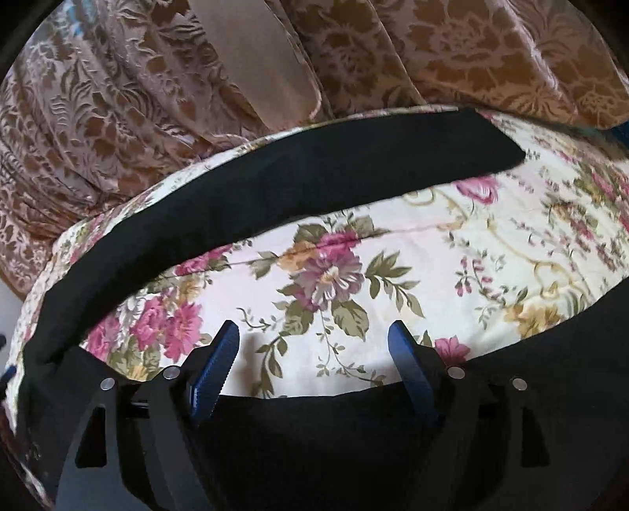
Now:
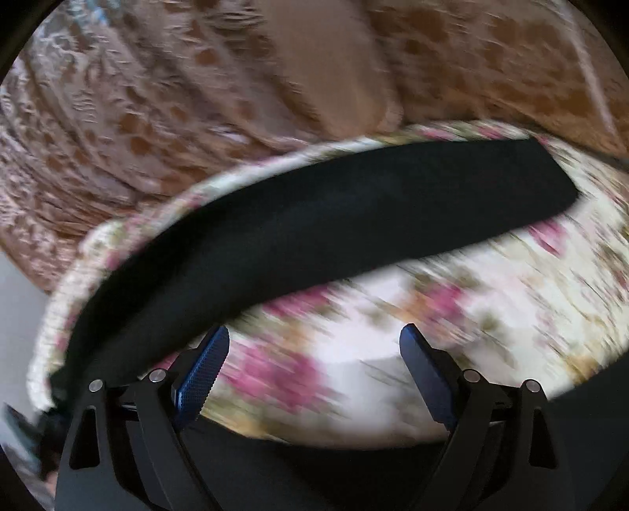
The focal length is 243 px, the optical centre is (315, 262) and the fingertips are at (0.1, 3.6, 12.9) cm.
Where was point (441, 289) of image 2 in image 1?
[332, 238]
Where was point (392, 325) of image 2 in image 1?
[273, 273]
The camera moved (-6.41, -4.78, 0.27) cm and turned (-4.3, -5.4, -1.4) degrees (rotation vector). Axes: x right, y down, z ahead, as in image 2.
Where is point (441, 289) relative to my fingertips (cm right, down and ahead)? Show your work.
Same point in image 1: (332, 238)
Lens distortion: too large to triangulate
Depth by eye ≈ 15.8 cm
Right of the camera ≈ 9.1 cm
Down from the camera ≈ 1.9 cm
From the fingertips = (right, down, depth) - fingertips = (9.1, 1.9, 15.8) - (0.1, 3.6, 12.9) = (9.0, -1.7, 2.9) cm
Between the fingers? no
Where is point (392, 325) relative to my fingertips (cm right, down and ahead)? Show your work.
Same point in image 1: (273, 273)
Lens distortion: small
Corrected for the turn = (273, 273) rotated by (4.3, 5.4, 1.4) degrees = (296, 254)
Disparity in x = 296 - 392 = -96 px
Pixels from centre = 296 - 315 = -19 px
Depth = (focal length * move right - pixels from centre * move ahead) / disparity = (243 * (-6.41) - (-19) * 0.27) / (-96) = (-1557.63 - (-5.13)) / (-96) = -1552.5 / (-96) = 16.2 cm
Right of the camera ≈ 5.4 cm
Down from the camera ≈ 4.4 cm
From the fingertips = (right, down, depth) - fingertips = (5.4, 4.4, 16.2) - (0.1, 3.6, 12.9) = (5.3, 0.8, 3.3) cm
Between the fingers? no
